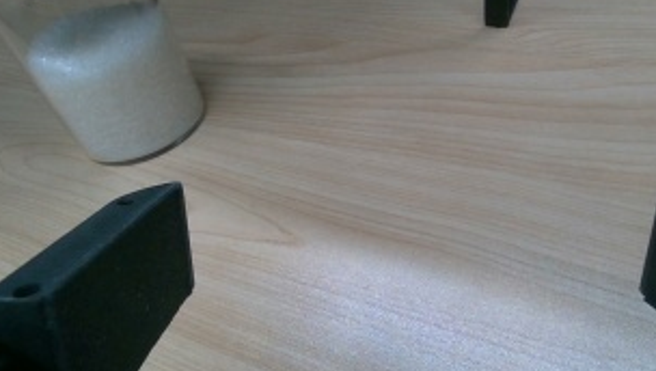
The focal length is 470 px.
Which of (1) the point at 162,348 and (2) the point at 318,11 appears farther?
(2) the point at 318,11

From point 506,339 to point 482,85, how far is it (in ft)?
0.489

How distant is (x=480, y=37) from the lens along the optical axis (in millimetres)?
288

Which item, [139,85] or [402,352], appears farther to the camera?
[139,85]

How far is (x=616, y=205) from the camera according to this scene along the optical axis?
0.178 m

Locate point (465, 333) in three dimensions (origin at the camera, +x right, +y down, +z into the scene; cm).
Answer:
(4.7, 5.0, 15.7)

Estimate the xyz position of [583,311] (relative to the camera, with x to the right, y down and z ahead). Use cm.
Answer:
(8.6, 4.3, 15.2)

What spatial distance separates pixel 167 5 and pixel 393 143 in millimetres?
304

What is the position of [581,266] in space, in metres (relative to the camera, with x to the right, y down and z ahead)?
(0.093, 0.030, 0.164)

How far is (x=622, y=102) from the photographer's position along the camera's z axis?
0.718 ft

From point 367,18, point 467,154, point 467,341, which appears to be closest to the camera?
point 467,341

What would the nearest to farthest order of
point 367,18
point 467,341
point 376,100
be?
point 467,341, point 376,100, point 367,18

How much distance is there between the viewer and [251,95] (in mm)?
294

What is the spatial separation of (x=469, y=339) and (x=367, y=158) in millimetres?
103

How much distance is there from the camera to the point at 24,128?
0.322m

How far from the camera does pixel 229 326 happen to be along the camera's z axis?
0.180 m

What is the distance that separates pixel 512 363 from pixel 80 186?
229 mm

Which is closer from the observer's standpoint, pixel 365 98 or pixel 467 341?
pixel 467 341

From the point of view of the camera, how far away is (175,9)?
16.70 inches

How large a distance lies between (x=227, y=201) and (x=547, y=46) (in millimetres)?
203

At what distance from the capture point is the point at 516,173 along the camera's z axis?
201 millimetres

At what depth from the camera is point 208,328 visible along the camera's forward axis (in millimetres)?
181
